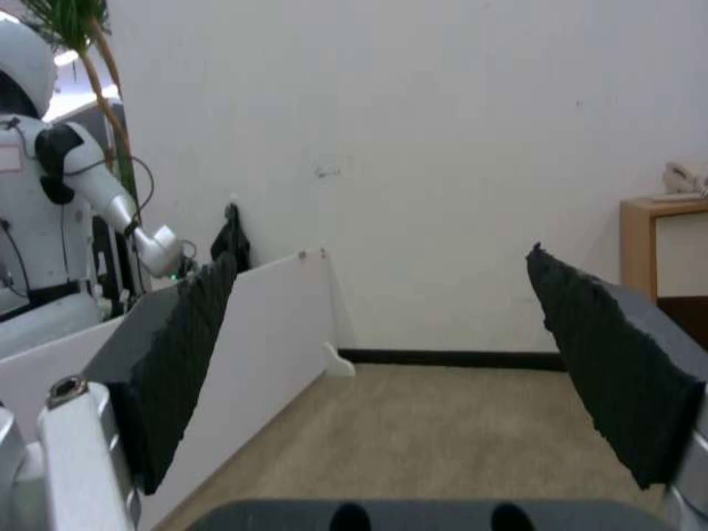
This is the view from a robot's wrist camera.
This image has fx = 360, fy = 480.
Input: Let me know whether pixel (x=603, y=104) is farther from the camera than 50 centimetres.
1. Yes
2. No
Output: 1. Yes
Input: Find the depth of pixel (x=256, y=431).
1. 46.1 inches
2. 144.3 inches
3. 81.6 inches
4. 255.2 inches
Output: 1. 46.1 inches
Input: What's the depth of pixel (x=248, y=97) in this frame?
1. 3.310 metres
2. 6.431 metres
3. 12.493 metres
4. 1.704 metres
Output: 4. 1.704 metres
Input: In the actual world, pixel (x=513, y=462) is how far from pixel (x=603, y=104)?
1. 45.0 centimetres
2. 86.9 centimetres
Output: 2. 86.9 centimetres
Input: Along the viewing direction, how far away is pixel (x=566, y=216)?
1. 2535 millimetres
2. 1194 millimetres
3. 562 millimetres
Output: 2. 1194 millimetres
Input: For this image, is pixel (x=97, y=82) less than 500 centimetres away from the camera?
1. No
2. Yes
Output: 2. Yes
